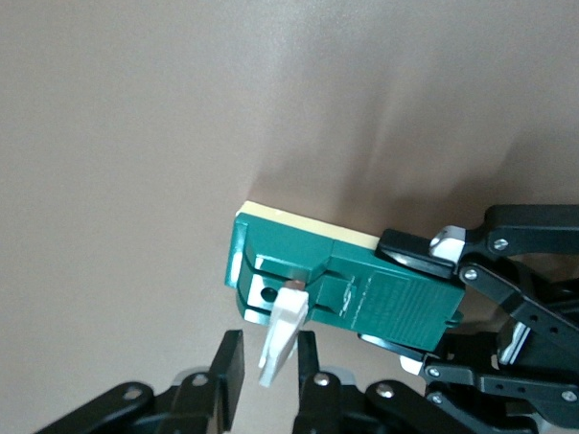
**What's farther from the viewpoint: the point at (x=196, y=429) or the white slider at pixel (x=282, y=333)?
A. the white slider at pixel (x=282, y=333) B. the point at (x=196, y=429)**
A

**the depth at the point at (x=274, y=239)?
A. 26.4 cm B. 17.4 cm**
B

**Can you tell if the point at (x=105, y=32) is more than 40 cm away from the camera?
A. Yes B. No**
B

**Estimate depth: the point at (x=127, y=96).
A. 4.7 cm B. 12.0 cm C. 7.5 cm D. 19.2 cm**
D

